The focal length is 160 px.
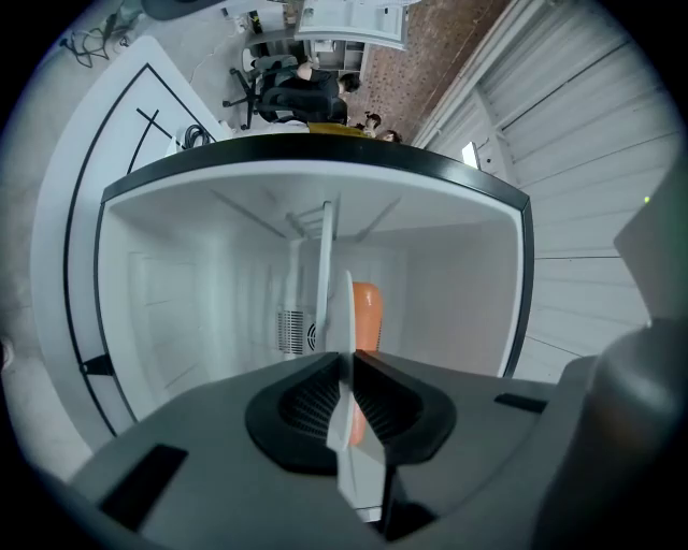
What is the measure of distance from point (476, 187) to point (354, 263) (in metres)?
0.210

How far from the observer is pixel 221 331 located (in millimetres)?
260

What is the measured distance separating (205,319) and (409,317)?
0.362m

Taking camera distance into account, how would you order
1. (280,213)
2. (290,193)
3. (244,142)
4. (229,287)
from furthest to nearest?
(229,287)
(280,213)
(290,193)
(244,142)

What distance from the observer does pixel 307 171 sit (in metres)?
0.082

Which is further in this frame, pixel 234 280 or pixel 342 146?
pixel 234 280

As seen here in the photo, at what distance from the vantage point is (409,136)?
2541 millimetres

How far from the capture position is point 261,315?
274mm

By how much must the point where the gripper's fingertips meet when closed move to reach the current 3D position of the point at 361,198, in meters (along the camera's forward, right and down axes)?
(0.001, 0.003, -0.108)

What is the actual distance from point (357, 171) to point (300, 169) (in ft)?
0.106

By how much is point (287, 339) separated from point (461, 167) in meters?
0.334

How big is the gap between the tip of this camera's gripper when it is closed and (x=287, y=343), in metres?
0.220

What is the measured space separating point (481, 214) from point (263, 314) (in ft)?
1.093

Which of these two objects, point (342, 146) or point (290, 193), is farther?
point (290, 193)

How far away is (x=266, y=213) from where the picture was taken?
0.143 m

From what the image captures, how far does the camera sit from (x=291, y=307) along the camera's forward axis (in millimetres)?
279

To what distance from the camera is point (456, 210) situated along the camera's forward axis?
108 millimetres

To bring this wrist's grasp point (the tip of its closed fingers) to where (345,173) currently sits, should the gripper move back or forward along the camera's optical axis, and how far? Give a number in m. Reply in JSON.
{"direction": "back", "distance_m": 0.026}

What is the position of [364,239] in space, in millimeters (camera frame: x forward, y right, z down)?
(229, 27, -49)

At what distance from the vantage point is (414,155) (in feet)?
0.272

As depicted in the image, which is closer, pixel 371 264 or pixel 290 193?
pixel 290 193

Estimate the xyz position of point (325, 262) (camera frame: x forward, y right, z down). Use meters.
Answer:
(0.120, -0.015, -0.008)

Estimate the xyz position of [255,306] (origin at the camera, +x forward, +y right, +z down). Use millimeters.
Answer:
(272, -165, 62)

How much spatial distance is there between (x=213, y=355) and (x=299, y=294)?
0.701ft

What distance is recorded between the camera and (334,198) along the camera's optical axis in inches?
4.82

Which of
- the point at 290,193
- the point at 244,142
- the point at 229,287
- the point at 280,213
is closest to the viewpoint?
the point at 244,142

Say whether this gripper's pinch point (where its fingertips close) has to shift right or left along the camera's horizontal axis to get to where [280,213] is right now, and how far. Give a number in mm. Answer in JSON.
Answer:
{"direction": "left", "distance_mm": 72}
